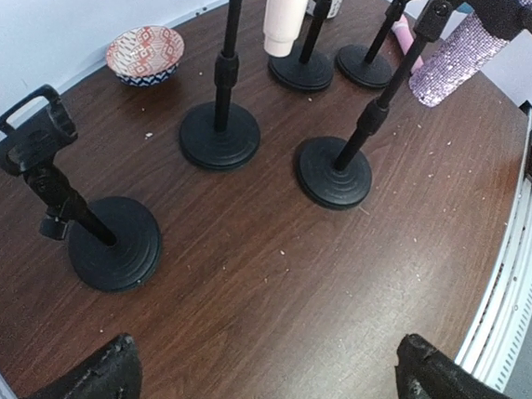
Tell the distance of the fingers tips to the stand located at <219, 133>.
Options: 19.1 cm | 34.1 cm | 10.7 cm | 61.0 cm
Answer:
34.1 cm
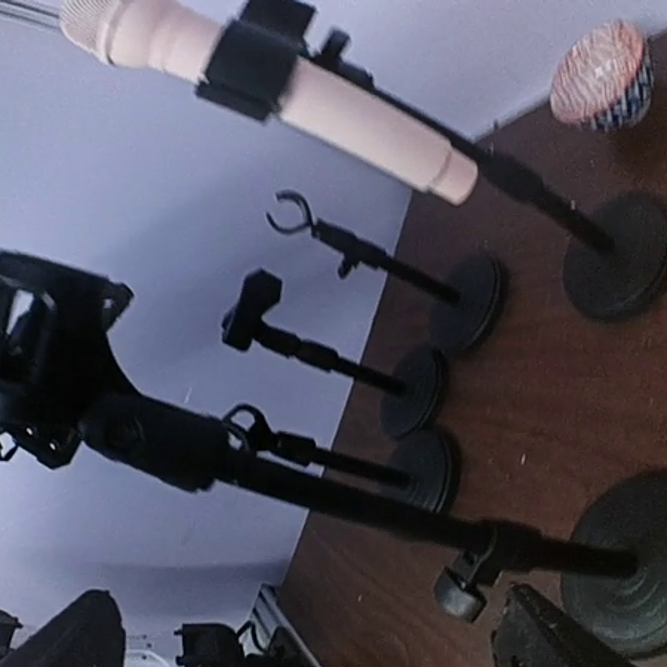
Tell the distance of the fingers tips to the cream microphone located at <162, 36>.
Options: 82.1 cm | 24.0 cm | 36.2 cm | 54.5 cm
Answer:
24.0 cm
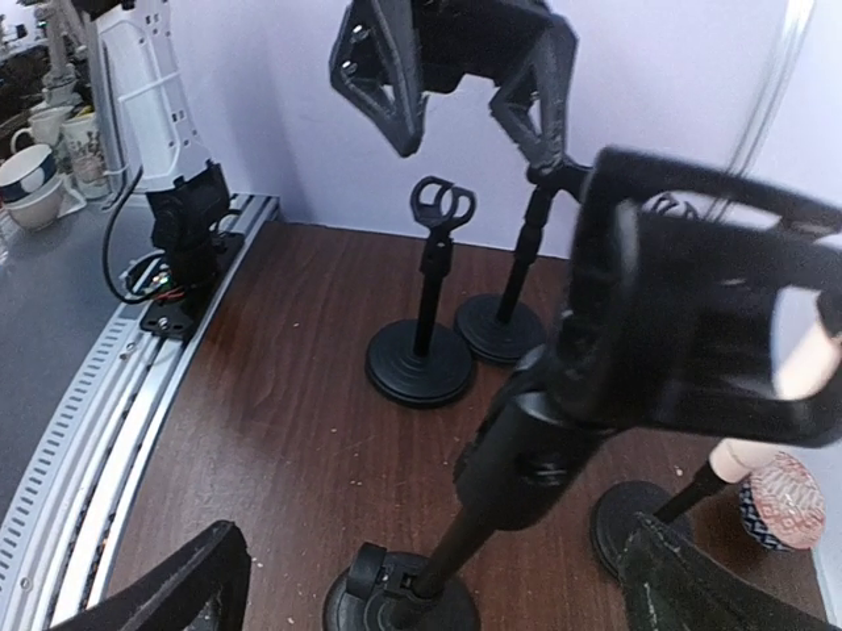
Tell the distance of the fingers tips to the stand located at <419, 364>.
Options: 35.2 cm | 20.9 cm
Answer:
35.2 cm
